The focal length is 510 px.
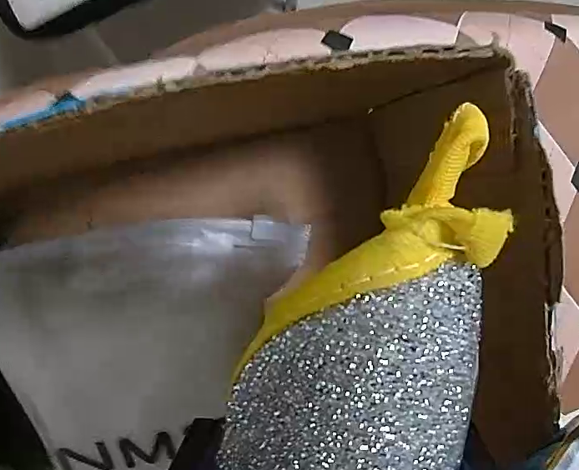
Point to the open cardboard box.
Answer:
(242, 95)

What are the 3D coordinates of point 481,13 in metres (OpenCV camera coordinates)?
(0.091, -0.112, 0.224)

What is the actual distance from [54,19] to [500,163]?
1.607 ft

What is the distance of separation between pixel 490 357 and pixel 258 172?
0.108 m

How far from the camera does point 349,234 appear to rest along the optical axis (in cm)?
20.2

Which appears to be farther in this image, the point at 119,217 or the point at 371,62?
the point at 119,217

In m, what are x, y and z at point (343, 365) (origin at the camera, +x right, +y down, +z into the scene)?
(0.009, 0.023, 0.088)

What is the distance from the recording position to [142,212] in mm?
190

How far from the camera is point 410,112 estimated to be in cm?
15.4

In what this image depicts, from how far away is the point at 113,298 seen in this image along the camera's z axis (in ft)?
0.472

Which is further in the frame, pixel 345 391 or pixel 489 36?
pixel 489 36

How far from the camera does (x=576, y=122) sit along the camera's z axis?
22.4cm

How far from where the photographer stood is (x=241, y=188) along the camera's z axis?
7.67 inches

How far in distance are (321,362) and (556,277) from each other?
0.058 meters

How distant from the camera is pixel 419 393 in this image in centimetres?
8.6

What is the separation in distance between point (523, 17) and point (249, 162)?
0.159m

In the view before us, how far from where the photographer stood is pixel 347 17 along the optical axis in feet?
0.706

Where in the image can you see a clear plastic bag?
(127, 312)
